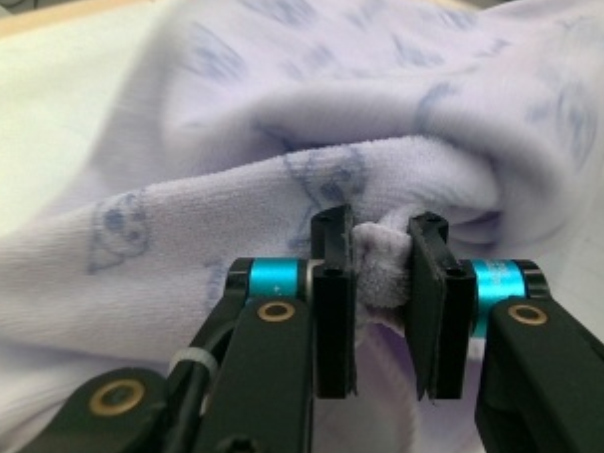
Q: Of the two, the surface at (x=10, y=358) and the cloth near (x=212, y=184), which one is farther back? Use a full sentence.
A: Out of the surface at (x=10, y=358) and the cloth near (x=212, y=184), the one further from the camera is the surface at (x=10, y=358).
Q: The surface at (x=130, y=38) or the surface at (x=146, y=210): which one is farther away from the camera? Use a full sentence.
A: Ranking the surface at (x=130, y=38) and the surface at (x=146, y=210) by depth, the farther comes out as the surface at (x=130, y=38).
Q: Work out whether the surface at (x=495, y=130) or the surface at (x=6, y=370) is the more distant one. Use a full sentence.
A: Of the surface at (x=495, y=130) and the surface at (x=6, y=370), the one sitting further away is the surface at (x=6, y=370).
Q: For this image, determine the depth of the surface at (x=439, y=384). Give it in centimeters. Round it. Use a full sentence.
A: The distance between the lens and the surface at (x=439, y=384) is 8 centimetres.
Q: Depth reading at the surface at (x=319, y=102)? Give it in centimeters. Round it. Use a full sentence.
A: From the lens, the surface at (x=319, y=102) is about 11 centimetres away.
